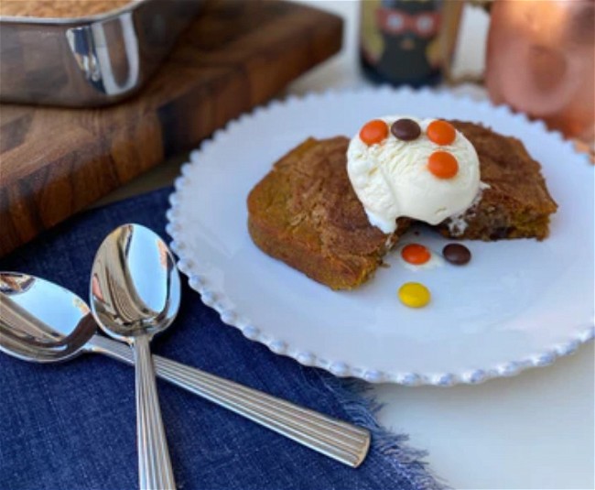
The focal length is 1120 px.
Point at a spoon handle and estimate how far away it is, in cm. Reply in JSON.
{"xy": [258, 407], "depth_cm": 42.5}
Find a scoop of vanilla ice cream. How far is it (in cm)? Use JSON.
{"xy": [411, 178], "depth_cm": 47.4}
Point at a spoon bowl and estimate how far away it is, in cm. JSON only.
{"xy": [134, 284], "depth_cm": 46.5}
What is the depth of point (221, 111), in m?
0.570
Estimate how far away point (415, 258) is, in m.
0.485
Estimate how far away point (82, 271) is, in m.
0.486
